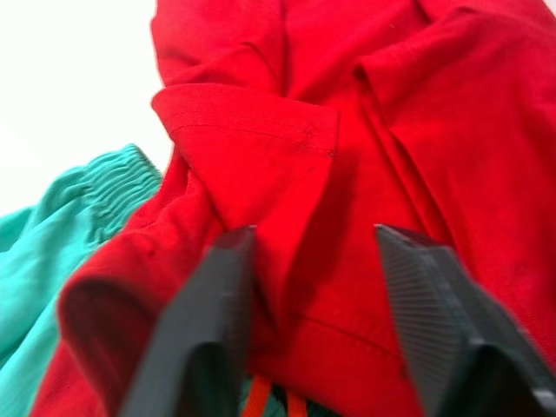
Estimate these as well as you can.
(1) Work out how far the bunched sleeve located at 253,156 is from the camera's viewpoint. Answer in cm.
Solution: 10.8 centimetres
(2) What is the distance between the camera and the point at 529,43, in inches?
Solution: 4.7 inches
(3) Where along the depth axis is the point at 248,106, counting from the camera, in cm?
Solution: 11.2 centimetres
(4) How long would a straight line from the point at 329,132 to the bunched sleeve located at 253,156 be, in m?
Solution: 0.027 metres
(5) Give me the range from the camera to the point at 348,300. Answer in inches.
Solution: 3.8 inches
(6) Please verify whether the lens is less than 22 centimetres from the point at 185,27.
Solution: yes
